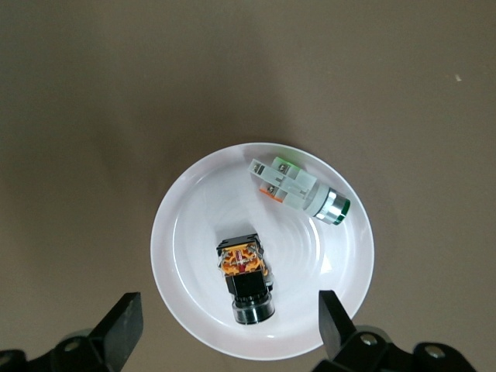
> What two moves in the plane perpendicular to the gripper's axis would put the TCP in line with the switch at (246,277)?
8 millimeters to the right and 20 millimeters down
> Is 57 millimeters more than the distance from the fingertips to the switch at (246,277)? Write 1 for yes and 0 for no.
0
